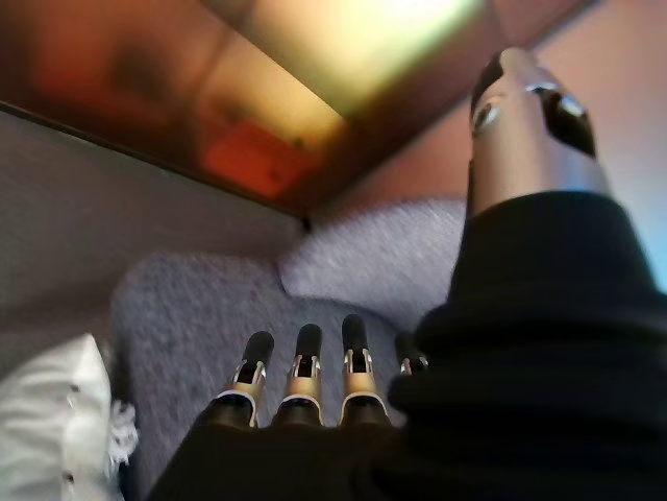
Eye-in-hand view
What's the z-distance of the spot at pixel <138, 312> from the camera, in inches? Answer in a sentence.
From the viewpoint of this photo, the spot at pixel <138, 312> is 14.1 in away.

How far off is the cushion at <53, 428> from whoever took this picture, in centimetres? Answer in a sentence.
Seen from the camera, the cushion at <53, 428> lies at a depth of 28.3 cm.

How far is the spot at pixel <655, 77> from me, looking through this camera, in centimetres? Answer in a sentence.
The distance between the lens and the spot at pixel <655, 77> is 67.2 cm.

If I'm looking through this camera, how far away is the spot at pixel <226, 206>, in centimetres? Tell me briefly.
The spot at pixel <226, 206> sits 104.2 cm from the camera.

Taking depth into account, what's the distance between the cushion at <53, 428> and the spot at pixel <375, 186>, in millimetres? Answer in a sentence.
In the real scene, the cushion at <53, 428> and the spot at pixel <375, 186> are separated by 1008 mm, point to point.

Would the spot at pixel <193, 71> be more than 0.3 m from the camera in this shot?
Yes

